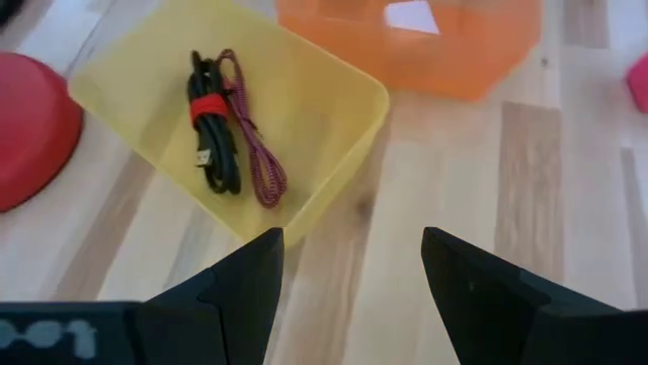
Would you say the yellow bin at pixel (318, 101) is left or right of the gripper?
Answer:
left
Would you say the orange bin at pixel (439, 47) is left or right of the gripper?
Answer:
right
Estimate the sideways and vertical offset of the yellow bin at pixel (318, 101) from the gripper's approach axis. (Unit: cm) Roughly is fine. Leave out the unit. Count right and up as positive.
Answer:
(-2, 3)
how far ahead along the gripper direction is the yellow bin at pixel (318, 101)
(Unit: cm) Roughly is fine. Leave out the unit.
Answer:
17
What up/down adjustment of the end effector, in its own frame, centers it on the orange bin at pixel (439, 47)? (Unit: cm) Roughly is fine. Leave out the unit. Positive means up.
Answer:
7
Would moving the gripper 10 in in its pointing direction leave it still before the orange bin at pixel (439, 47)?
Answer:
no
